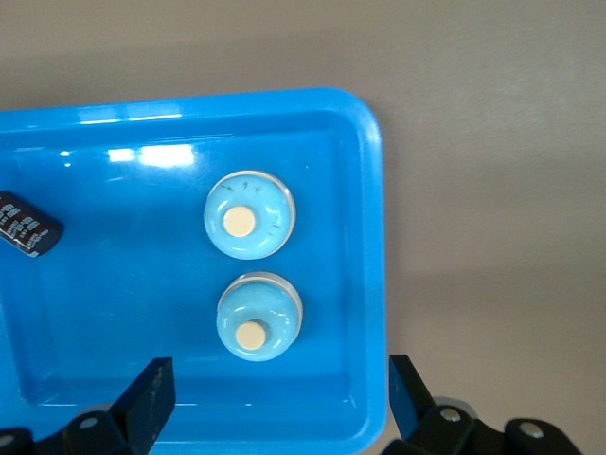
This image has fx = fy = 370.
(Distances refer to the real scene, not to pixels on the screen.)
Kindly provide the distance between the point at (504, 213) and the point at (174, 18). roughly 10.8 inches
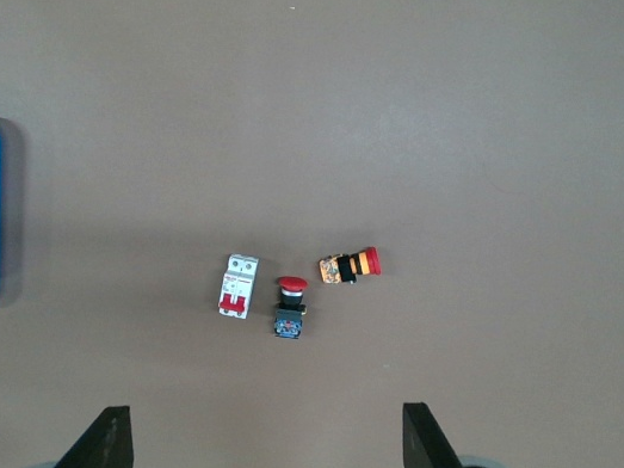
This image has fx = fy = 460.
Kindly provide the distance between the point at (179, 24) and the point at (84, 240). roughly 12.5 inches
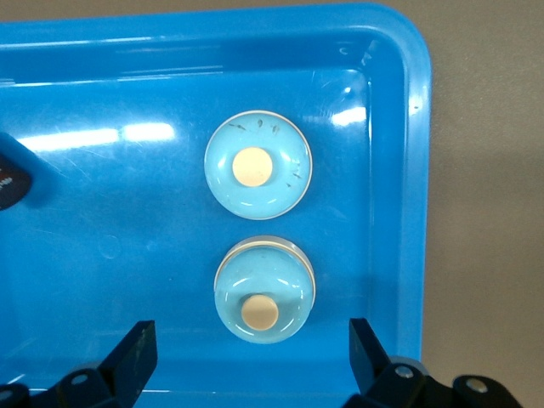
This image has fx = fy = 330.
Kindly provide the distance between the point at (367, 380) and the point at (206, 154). roughly 5.2 inches
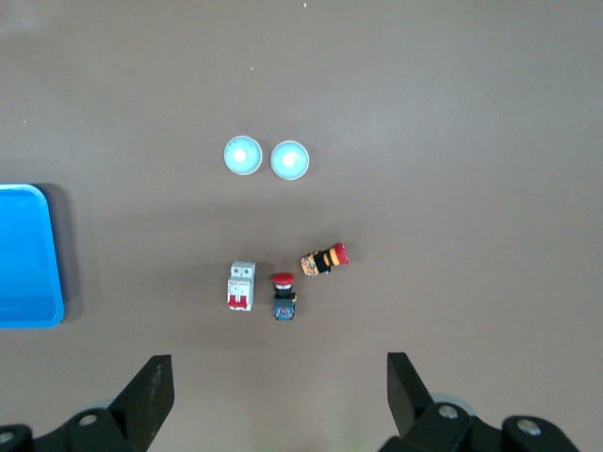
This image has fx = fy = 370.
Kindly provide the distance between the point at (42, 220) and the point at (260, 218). roughly 14.7 inches
